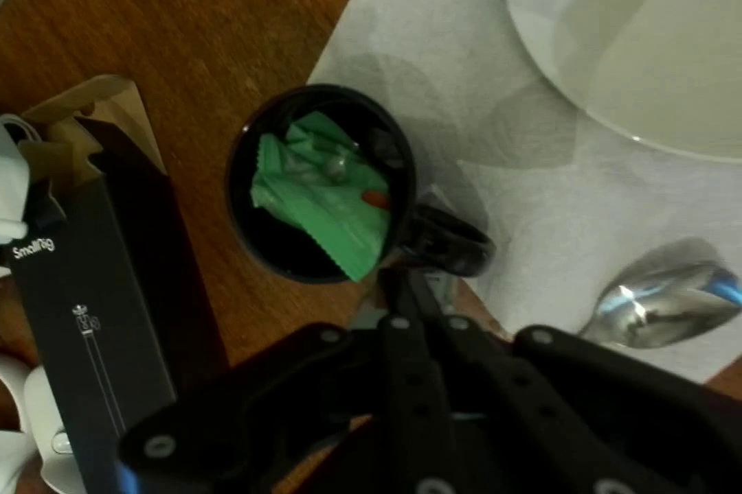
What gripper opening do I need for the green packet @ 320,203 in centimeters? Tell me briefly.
The green packet @ 320,203: about 7.2 centimeters.
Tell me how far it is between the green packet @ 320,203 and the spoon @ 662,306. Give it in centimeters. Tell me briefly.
Around 17.0 centimeters, point to point.
